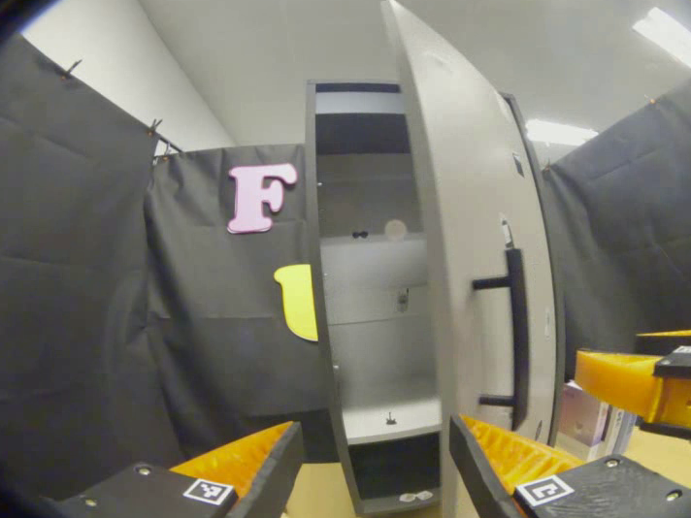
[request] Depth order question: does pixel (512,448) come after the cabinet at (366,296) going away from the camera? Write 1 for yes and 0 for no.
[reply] 0
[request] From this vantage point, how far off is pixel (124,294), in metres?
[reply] 0.710 m.
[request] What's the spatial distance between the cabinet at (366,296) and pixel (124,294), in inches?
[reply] 26.6 in.
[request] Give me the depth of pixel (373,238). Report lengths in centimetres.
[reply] 64.4 cm.
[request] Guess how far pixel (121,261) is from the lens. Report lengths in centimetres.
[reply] 73.1 cm.
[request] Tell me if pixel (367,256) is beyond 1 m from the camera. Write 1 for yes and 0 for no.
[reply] 0
